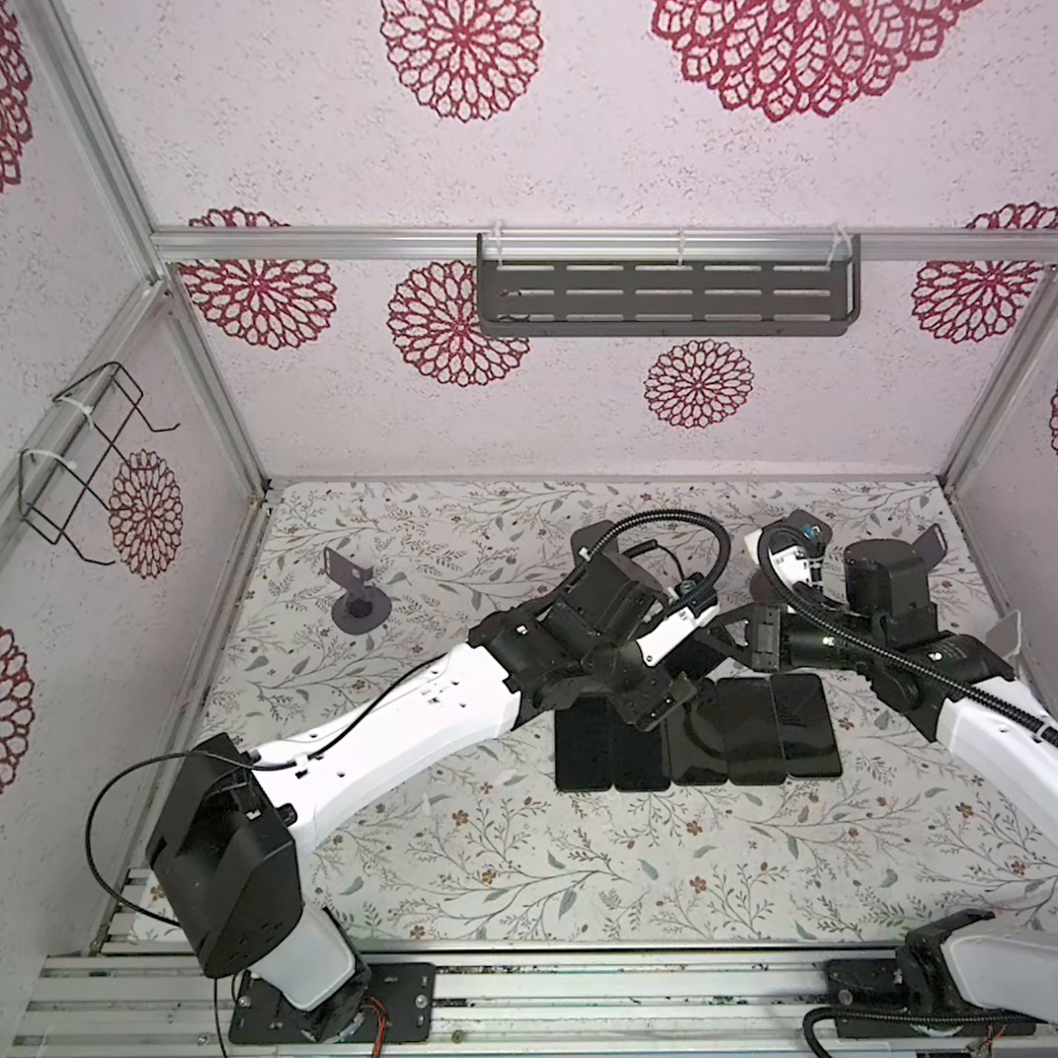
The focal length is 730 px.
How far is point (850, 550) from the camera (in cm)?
64.3
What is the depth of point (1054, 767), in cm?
49.5
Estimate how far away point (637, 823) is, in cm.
87.8
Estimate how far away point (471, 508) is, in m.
1.205
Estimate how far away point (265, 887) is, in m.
0.425
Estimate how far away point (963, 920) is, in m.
0.670
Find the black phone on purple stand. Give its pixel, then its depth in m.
(584, 749), 0.925 m
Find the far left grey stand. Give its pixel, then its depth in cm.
(364, 608), 106.4 cm
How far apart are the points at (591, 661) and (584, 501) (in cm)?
62.4
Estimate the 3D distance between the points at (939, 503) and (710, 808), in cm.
67.9
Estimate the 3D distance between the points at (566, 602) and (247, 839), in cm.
29.0
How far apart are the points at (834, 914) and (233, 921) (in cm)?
65.1
